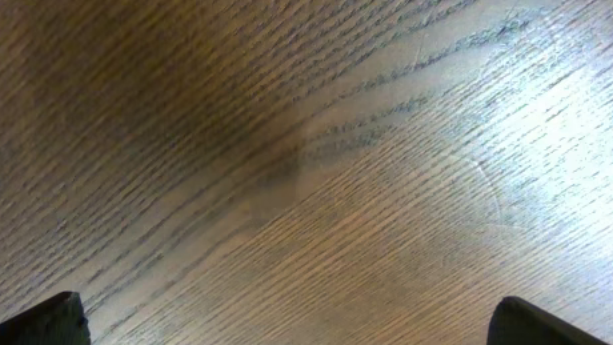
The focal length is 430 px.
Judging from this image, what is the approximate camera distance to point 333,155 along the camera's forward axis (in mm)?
133

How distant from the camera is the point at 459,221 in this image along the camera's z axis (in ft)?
0.496

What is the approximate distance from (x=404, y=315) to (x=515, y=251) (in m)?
0.047

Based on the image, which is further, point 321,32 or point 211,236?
point 211,236

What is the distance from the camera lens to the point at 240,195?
134 mm

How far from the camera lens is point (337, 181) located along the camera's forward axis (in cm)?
13.7

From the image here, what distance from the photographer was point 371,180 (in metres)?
0.139

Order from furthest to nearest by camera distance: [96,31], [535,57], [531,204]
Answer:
[531,204] > [535,57] > [96,31]

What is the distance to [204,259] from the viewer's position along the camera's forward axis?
5.63 inches

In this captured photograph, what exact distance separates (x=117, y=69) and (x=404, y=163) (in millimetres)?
88

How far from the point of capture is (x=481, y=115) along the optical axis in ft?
0.441

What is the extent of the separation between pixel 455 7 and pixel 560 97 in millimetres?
47

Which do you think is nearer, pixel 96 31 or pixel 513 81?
pixel 96 31

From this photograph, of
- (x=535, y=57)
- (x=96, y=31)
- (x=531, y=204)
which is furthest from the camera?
(x=531, y=204)

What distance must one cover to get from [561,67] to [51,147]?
0.151m

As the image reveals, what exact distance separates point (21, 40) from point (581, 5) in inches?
6.00

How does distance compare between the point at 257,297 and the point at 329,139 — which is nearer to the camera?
the point at 329,139

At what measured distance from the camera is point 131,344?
0.155m

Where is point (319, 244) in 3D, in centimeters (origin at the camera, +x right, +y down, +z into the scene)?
(0.4, 2.4, 14.7)

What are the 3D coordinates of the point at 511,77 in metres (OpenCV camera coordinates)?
(0.061, -0.028, 0.130)

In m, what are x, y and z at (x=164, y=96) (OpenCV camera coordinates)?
(-0.039, -0.021, 0.117)

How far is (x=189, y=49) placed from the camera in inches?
4.44

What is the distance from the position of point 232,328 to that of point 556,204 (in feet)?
0.403
